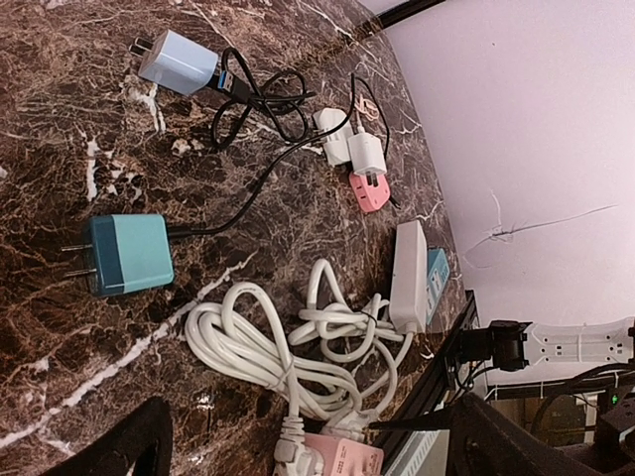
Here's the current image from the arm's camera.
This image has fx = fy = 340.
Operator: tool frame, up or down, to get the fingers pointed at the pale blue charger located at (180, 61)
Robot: Go up.
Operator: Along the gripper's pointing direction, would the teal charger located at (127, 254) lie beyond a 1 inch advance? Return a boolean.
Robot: true
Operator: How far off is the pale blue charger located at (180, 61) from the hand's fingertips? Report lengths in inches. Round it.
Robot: It's 8 inches.
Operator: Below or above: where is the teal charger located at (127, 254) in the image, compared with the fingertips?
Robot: In the image, the teal charger located at (127, 254) is above the fingertips.
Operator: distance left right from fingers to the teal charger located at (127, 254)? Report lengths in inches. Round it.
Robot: About 4 inches to the left.
